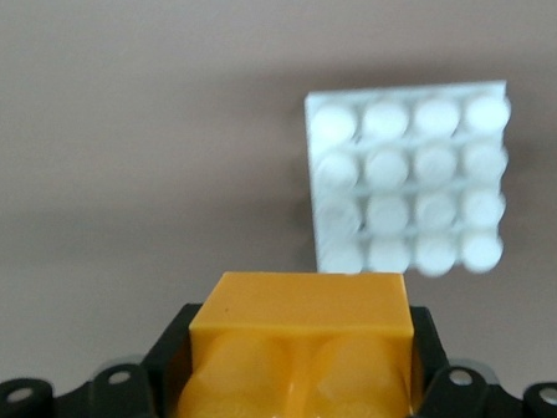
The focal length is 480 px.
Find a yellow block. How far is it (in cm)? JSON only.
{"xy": [295, 350], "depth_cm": 13.1}
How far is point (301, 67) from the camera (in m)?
0.302
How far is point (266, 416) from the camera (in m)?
0.113
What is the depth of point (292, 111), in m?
0.310
